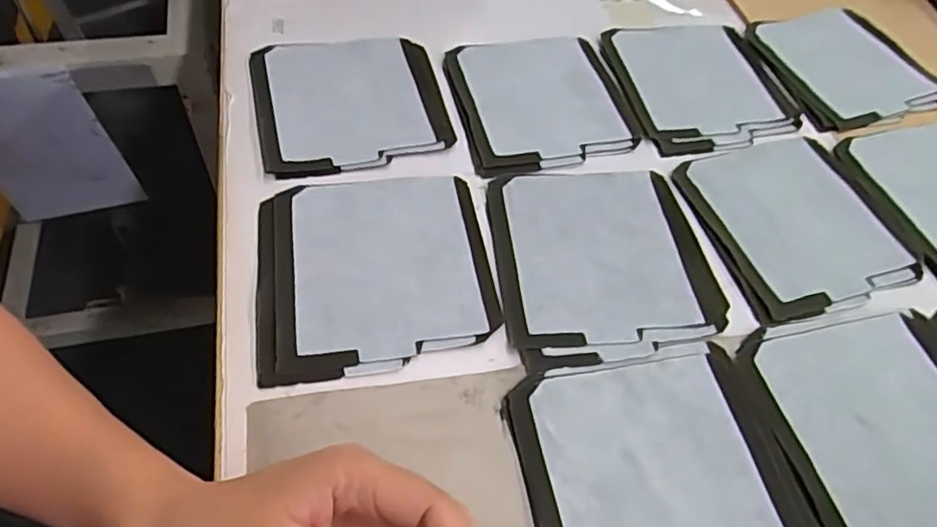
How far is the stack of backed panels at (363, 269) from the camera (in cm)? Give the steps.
Edge pixels: (255, 290), (496, 292)
True span ≈ 14.7 cm
Span in the image = √((496 - 255)² + (292 - 290)²) = 241 px
Focal length ≈ 640 px
Depth = focal length × true span / span in the image = 640 × 14.7 / 241 = 39.0 cm
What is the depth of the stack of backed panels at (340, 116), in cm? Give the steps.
Edge pixels: (255, 113), (448, 114)
True span ≈ 14.3 cm
Span in the image = √((448 - 255)² + (114 - 113)²) = 193 px
Depth = focal length × true span / span in the image = 640 × 14.3 / 193 = 47.4 cm
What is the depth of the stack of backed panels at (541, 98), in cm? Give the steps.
Edge pixels: (464, 124), (626, 102)
True span ≈ 12.8 cm
Span in the image = √((626 - 464)² + (124 - 102)²) = 163 px
Depth = focal length × true span / span in the image = 640 × 12.8 / 163 = 50.3 cm
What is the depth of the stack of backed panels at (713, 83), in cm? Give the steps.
Edge pixels: (601, 36), (800, 126)
True span ≈ 17.9 cm
Span in the image = √((800 - 601)² + (126 - 36)²) = 218 px
Depth = focal length × true span / span in the image = 640 × 17.9 / 218 = 52.6 cm
